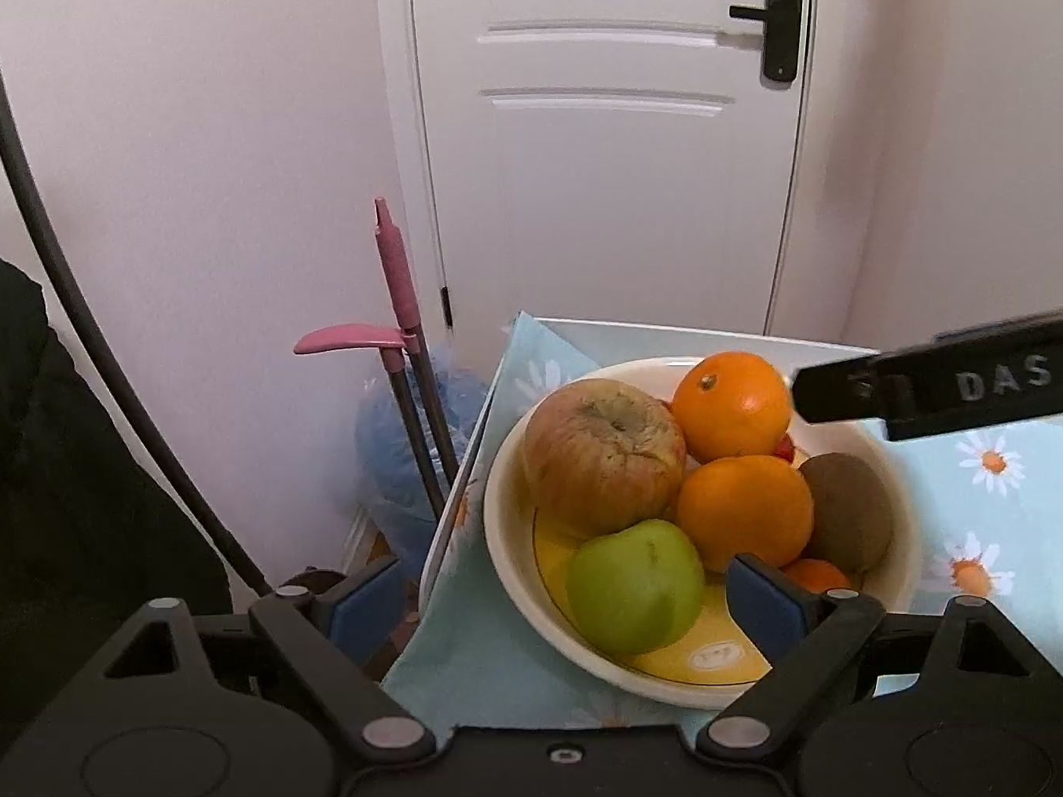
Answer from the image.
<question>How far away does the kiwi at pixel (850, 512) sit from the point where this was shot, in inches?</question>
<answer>~9.4 in</answer>
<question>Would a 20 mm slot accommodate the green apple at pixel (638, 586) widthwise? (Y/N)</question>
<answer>N</answer>
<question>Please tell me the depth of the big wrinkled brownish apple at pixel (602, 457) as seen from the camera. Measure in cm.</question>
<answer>~23.0 cm</answer>
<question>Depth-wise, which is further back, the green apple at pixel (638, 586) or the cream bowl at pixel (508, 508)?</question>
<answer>the cream bowl</answer>
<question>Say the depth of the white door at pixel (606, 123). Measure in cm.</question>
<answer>~104.7 cm</answer>
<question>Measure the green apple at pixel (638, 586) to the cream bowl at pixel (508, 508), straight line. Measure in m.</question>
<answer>~0.079 m</answer>
